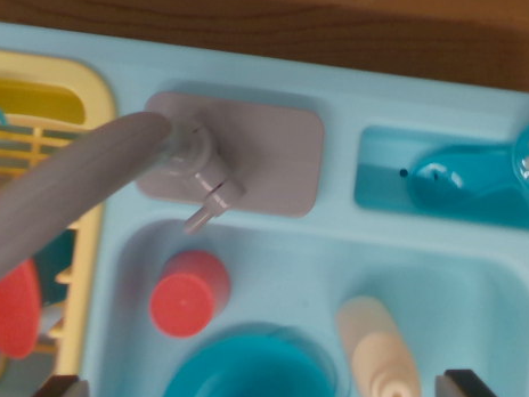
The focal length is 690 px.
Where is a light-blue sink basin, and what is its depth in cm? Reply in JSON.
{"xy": [488, 297], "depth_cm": 38.6}
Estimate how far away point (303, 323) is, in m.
0.391
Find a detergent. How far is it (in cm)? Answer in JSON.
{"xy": [381, 357], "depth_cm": 30.4}
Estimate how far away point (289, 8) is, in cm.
43.4
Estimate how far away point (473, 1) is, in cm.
43.5
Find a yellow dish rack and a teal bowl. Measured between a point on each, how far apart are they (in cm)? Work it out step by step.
Yellow dish rack: at (68, 87), depth ≈ 32.5 cm
Teal bowl: at (254, 377), depth ≈ 37.5 cm
Difference in the image plane ≈ 17.4 cm
Depth difference = 37.5 - 32.5 = 5.0 cm
Straight-line distance = √(difference in the image plane² + depth difference²) = √(17.4² + 5.0²) = 18.1 cm
